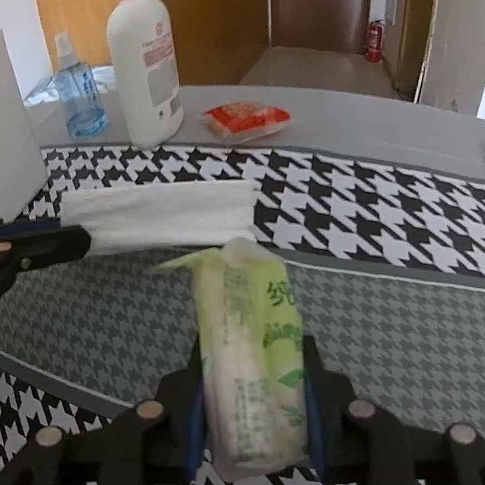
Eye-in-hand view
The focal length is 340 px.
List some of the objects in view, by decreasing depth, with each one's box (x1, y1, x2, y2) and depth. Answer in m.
1. red fire extinguisher: [365, 21, 384, 63]; 2.823 m
2. blue spray bottle: [54, 32, 108, 139]; 0.301 m
3. red snack packet: [204, 101, 291, 144]; 0.294 m

